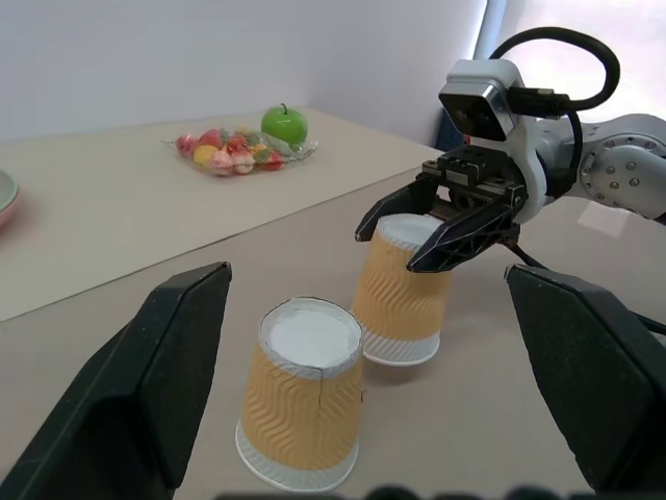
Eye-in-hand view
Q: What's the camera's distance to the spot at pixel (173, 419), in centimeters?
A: 7
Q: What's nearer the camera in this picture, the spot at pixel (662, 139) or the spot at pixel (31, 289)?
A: spot at pixel (662, 139)
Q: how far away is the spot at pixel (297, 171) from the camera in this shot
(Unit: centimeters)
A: 63
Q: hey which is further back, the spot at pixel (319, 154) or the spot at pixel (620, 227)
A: spot at pixel (319, 154)
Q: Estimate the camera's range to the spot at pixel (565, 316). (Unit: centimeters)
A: 8
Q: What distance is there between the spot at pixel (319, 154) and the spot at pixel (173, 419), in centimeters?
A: 67
